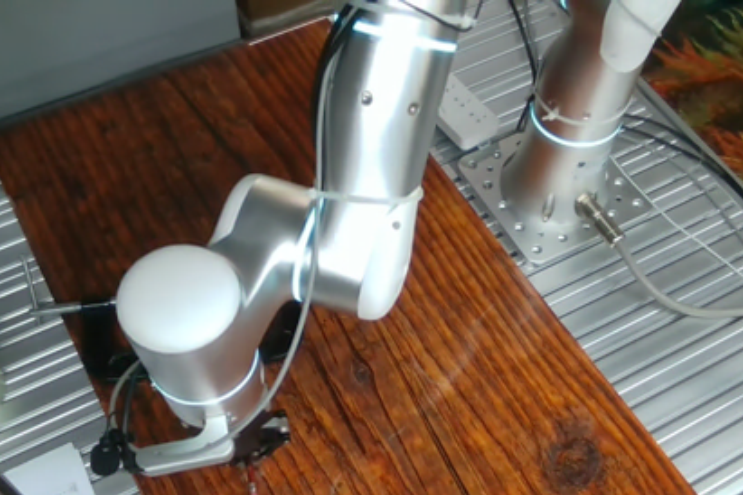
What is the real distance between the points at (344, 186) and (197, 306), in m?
0.16
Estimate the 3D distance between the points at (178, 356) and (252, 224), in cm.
13.0
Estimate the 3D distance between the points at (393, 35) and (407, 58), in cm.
2.0
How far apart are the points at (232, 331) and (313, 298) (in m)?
0.10
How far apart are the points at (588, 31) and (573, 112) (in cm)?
12.4
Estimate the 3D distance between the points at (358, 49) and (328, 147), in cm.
8.3
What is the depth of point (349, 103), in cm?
65.1
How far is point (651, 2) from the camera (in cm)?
91.3
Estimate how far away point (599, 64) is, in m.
0.99
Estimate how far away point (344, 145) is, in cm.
66.6
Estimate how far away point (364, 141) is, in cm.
65.9
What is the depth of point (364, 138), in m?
0.66
